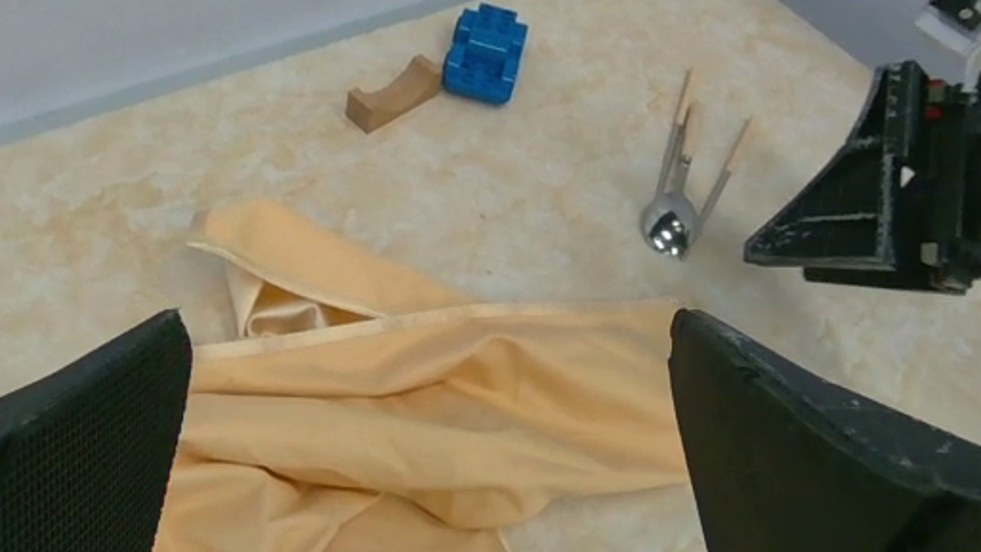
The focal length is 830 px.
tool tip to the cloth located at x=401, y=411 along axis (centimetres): 12.9
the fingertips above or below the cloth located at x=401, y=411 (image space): above
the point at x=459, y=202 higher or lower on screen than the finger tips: higher
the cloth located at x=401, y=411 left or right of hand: left
